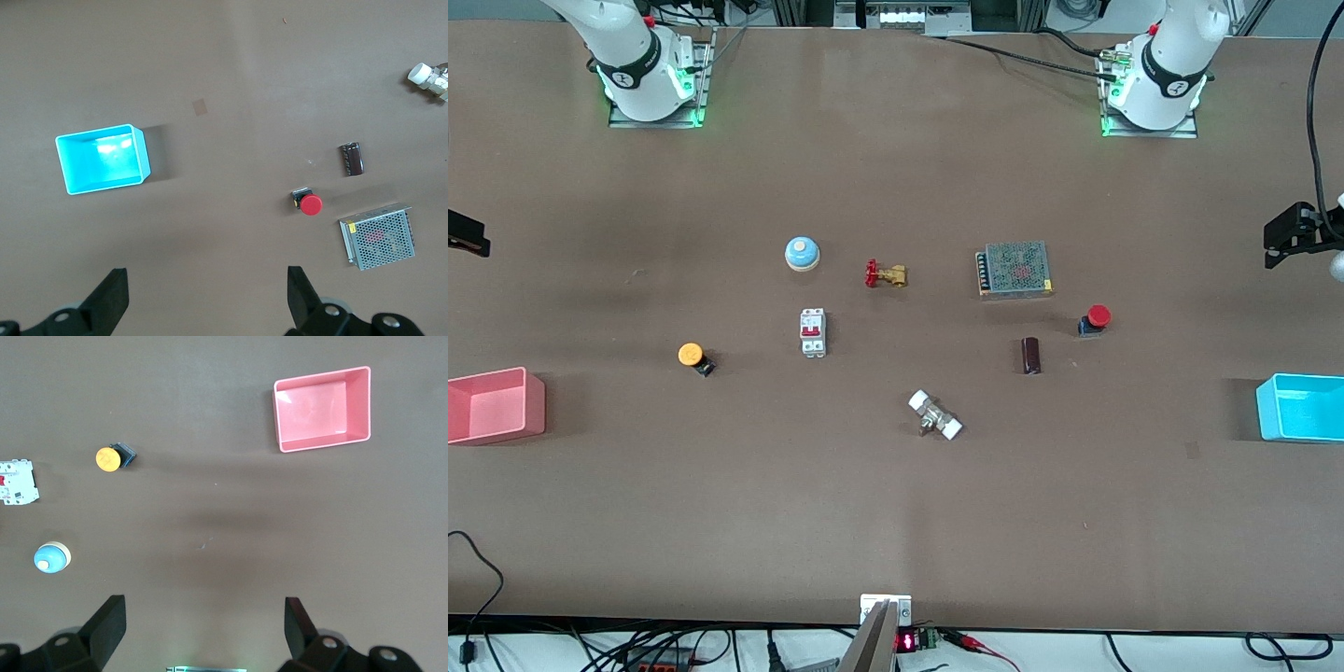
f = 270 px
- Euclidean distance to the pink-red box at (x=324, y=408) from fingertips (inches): 17
